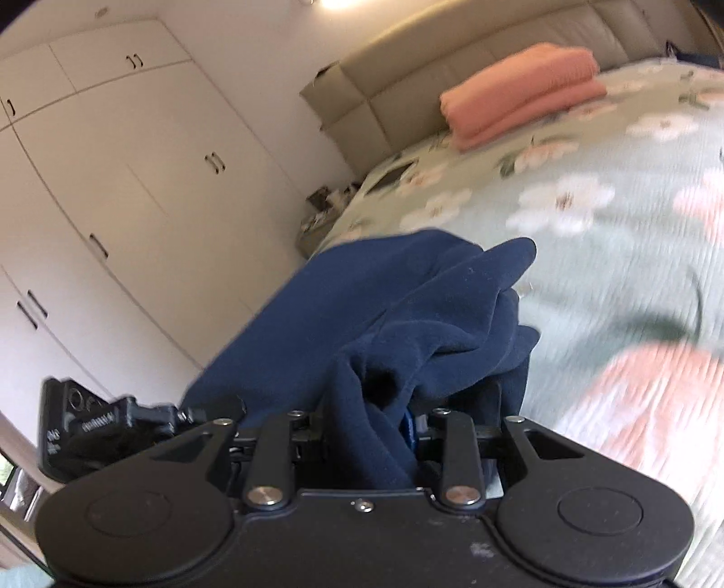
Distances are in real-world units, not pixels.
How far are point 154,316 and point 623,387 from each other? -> around 58.3 inches
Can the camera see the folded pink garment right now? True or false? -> true
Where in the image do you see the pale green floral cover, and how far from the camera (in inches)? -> 588,226, 15.3 inches
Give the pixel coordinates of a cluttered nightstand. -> 321,213
